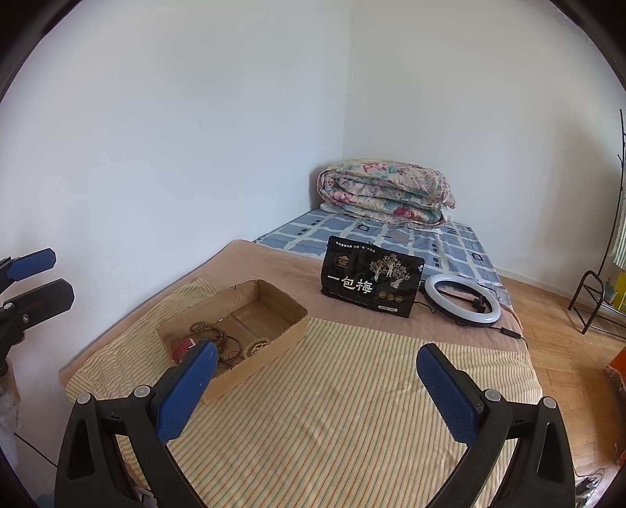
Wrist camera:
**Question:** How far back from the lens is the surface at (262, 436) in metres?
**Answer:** It's about 0.286 metres away.

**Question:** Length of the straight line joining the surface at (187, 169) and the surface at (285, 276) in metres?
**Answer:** About 0.418 metres, straight-line.

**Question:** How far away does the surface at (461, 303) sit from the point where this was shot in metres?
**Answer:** I'd estimate 0.597 metres.

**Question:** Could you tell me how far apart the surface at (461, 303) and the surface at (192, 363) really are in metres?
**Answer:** Somewhere around 0.698 metres.

